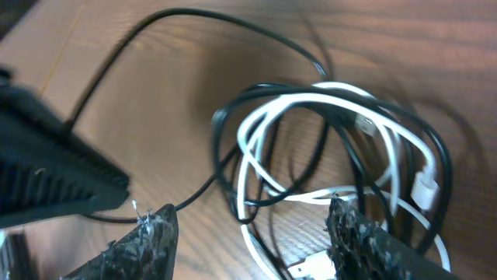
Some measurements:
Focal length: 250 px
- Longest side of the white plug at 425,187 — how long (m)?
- 0.018 meters.
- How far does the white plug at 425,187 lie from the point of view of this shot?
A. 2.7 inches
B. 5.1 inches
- B. 5.1 inches
